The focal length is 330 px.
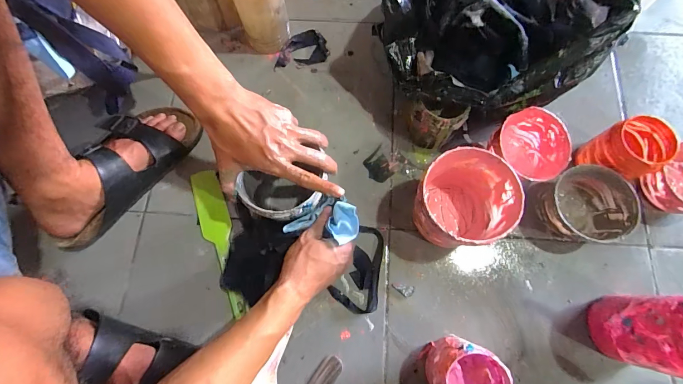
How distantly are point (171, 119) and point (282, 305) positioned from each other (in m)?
0.38

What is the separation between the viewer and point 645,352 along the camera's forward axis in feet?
1.28

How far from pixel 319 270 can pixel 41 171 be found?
35.9 cm

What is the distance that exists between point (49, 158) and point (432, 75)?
0.51 m

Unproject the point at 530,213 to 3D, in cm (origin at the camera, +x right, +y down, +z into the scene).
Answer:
(30.3, 3.5, 53.7)

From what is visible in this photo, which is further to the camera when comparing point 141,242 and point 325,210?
point 141,242

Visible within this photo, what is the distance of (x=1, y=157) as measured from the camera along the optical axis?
369mm

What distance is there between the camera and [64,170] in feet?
1.42

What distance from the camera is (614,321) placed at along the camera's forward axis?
0.43 meters

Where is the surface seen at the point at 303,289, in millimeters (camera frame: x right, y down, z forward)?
(-47, 119, 408)

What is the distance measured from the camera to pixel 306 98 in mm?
614

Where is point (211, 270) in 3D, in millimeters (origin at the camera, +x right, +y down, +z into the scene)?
(-201, 123, 520)

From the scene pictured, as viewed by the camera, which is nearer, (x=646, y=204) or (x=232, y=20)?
(x=646, y=204)

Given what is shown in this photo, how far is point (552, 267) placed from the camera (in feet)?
1.68

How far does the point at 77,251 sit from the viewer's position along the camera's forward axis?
52.2cm

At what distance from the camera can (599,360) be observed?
45.9 cm

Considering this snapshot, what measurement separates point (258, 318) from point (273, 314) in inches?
0.69

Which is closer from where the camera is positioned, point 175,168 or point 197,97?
point 197,97

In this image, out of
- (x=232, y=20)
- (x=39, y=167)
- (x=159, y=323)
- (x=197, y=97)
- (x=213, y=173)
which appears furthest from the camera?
(x=232, y=20)

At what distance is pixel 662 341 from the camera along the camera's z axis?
368 millimetres

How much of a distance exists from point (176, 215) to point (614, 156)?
2.212 ft

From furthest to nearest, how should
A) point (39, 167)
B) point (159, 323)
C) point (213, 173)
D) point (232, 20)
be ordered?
point (232, 20), point (213, 173), point (159, 323), point (39, 167)

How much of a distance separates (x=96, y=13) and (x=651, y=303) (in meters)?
0.65
